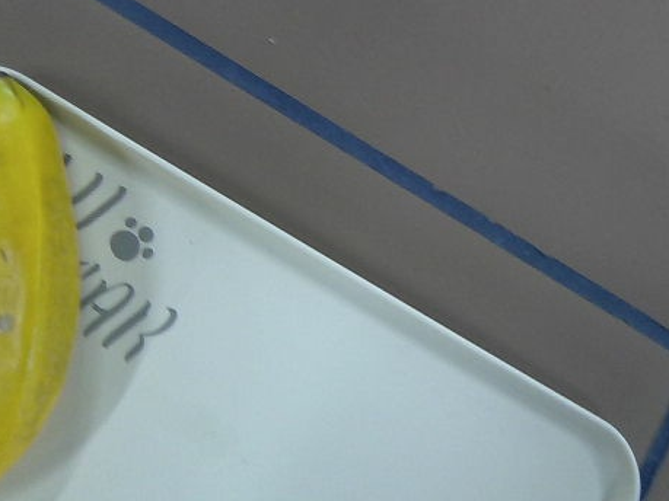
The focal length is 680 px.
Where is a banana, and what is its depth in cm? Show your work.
Position in the image: (22, 318)
Opposite edges: (9, 467), (24, 89)
Size in pixels = √((24 - 9)² + (467 - 89)²) = 378 px
True size ≈ 15.4 cm
Depth = focal length × true size / size in pixels = 680 × 15.4 / 378 = 27.7 cm
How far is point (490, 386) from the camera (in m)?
0.327
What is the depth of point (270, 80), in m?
0.330
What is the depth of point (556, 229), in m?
0.346
